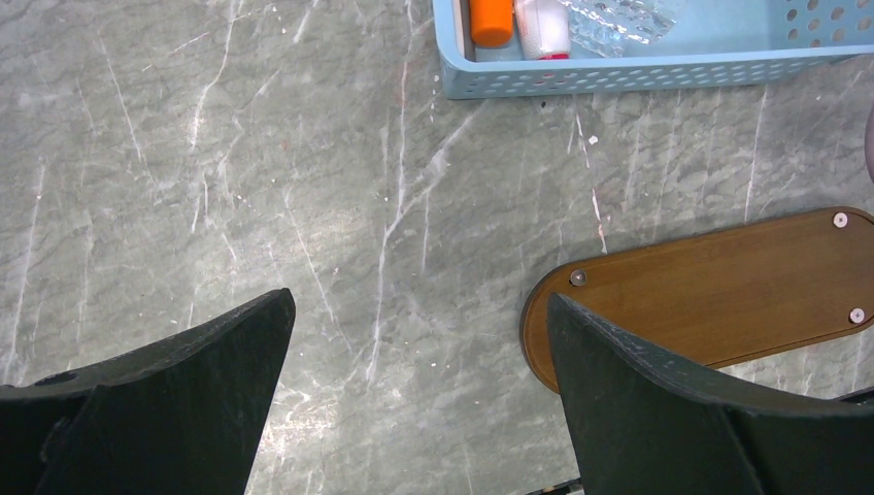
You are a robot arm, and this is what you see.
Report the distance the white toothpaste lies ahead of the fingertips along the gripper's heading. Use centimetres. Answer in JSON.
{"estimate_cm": 22.6}
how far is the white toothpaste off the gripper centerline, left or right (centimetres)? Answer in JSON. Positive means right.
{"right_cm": 7.2}
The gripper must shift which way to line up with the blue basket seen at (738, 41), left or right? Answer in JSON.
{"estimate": "right"}
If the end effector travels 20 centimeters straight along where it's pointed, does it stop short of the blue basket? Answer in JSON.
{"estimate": true}
